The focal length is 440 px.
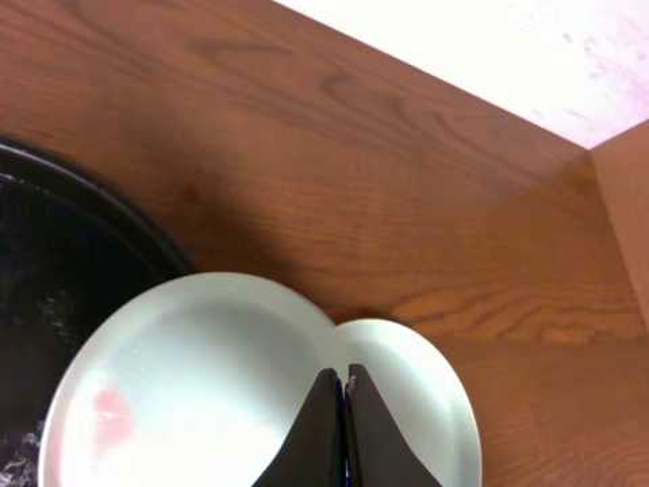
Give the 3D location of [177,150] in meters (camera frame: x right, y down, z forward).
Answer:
(-0.117, -0.074, 0.350)

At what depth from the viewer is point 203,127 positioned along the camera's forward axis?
37.1 cm

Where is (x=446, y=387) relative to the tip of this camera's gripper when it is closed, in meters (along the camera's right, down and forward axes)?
(0.106, 0.092, 0.289)

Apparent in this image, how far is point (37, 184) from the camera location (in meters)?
0.279

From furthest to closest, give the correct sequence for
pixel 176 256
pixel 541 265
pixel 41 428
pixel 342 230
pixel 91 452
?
1. pixel 541 265
2. pixel 342 230
3. pixel 176 256
4. pixel 41 428
5. pixel 91 452

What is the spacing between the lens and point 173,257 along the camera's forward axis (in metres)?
0.301

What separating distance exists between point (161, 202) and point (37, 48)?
0.469 feet

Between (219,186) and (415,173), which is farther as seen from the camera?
(415,173)

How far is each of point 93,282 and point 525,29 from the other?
534mm

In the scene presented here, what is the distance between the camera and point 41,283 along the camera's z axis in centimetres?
26.4

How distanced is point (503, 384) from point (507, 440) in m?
0.053

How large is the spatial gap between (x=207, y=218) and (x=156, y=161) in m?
0.058

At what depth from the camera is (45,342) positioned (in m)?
0.255

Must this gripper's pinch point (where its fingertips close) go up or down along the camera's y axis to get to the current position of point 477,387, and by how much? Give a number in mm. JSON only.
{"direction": "down", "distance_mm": 107}

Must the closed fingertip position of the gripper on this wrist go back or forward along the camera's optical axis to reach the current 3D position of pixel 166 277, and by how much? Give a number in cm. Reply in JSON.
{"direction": "forward", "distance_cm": 20.5}

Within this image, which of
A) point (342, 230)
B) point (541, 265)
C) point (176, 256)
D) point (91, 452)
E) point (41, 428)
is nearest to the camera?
point (91, 452)

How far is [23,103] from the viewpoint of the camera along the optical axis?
0.300 metres

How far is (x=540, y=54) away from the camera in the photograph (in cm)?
55.7

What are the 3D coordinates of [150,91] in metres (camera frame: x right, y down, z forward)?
(-0.141, -0.124, 0.357)

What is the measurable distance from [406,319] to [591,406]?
29.1 centimetres

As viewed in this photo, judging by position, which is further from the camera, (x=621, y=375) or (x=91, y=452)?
(x=621, y=375)

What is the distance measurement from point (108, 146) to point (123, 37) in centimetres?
10.8

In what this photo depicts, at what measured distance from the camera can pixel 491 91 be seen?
615 millimetres

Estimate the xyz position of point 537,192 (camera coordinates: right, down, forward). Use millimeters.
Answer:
(311, -74, 633)

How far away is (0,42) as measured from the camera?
308 mm

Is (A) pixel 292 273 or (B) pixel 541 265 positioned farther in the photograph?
(B) pixel 541 265

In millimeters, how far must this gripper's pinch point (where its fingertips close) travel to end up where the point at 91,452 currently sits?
99
